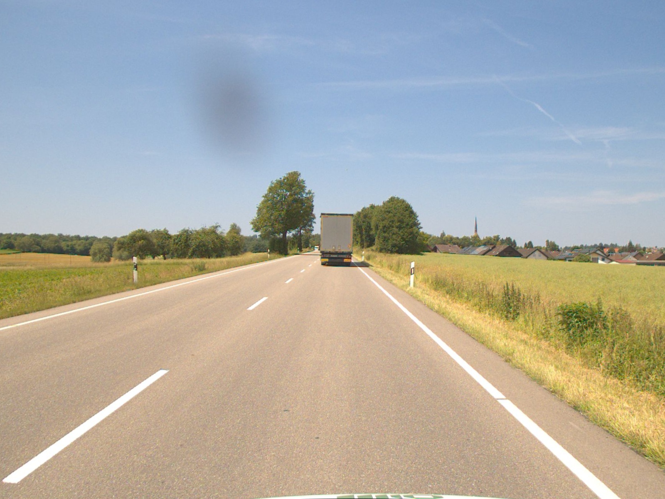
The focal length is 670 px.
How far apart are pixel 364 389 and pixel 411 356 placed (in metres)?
2.50

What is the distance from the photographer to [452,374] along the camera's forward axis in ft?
26.9

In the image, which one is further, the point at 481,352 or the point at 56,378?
the point at 481,352

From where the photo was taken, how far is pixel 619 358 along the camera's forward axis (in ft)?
33.4

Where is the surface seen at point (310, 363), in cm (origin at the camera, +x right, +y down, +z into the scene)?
(-29, 143, 888)

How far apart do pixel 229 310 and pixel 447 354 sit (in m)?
7.56

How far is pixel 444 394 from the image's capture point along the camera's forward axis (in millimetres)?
7048

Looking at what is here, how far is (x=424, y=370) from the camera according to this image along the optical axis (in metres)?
8.44

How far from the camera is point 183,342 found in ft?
35.1

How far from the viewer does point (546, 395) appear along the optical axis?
23.3 ft

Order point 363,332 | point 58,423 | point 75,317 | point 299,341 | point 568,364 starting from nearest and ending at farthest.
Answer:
point 58,423
point 568,364
point 299,341
point 363,332
point 75,317

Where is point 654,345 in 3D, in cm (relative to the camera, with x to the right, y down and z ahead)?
(475, 135, 975)

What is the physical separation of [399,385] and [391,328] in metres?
5.29

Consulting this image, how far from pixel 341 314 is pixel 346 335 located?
142 inches

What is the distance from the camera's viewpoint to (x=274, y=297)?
20.0 m

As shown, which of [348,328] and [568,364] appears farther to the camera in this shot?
[348,328]

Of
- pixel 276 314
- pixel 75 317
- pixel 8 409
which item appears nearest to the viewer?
pixel 8 409

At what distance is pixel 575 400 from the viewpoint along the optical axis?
22.1 feet

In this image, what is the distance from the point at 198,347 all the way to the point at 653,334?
22.4 feet

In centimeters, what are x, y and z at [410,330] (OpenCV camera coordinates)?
(148, 145, 1259)

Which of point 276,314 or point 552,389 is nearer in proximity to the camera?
point 552,389

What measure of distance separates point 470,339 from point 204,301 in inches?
362

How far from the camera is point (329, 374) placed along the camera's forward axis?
8.20m
